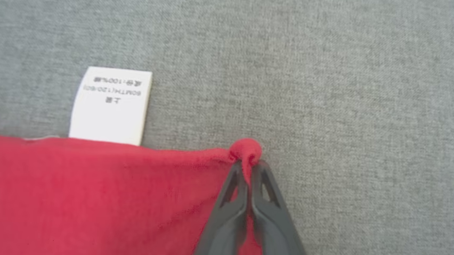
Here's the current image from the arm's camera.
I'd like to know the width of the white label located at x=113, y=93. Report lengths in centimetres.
Approx. 2.8 centimetres
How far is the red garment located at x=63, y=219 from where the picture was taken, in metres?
Approx. 0.096 metres
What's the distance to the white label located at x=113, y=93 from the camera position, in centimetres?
Approx. 10.5 centimetres
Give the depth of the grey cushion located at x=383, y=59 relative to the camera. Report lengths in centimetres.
Approx. 12.2 centimetres
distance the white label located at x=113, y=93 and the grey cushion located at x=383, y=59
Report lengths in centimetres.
Approx. 12.0 centimetres
